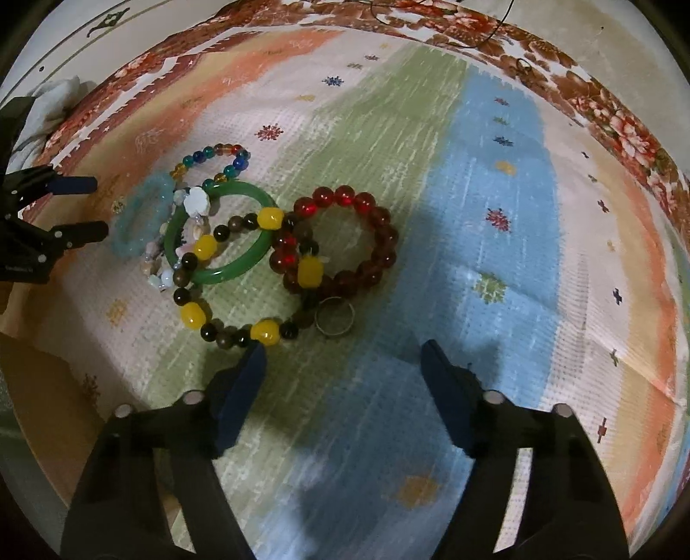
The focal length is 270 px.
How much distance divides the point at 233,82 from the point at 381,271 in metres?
0.290

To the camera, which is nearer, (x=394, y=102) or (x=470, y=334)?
(x=470, y=334)

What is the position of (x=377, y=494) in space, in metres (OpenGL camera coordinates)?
(0.015, -0.102, -0.093)

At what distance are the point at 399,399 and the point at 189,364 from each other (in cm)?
10.7

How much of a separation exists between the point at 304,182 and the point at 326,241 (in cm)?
4.9

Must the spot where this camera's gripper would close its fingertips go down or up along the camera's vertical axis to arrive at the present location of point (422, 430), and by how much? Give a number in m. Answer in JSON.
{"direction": "down", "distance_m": 0.036}

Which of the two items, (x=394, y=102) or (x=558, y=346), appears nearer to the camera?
(x=558, y=346)

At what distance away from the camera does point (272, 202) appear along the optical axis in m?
0.156

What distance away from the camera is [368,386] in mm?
117

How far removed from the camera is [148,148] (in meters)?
0.183

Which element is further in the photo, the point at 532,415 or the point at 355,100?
the point at 355,100

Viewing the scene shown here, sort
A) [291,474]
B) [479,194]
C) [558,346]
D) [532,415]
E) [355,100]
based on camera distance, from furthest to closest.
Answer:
1. [355,100]
2. [479,194]
3. [558,346]
4. [291,474]
5. [532,415]

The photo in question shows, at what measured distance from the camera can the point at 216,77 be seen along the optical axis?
0.241m

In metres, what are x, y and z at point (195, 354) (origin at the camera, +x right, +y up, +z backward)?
(-0.077, -0.039, -0.117)

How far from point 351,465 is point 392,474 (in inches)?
0.80

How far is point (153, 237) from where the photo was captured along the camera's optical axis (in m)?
0.143

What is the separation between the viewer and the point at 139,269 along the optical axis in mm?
133

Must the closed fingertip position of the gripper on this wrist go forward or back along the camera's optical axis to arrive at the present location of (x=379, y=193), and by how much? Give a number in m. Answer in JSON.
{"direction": "forward", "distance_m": 0.036}

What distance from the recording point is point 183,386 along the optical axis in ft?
0.357

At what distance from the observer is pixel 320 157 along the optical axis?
0.581 feet

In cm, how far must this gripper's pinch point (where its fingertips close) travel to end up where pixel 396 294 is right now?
3.9

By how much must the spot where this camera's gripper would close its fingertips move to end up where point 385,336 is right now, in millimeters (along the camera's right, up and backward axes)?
(19, 8, 2)

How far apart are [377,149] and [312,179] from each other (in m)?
0.058

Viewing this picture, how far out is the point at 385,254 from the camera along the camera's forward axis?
0.465 ft

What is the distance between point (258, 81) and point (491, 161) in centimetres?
26.1

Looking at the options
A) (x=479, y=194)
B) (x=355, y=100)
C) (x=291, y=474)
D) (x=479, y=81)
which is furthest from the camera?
(x=479, y=81)

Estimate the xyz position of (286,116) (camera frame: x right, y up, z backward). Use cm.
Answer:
(-5.2, 14.3, -19.7)
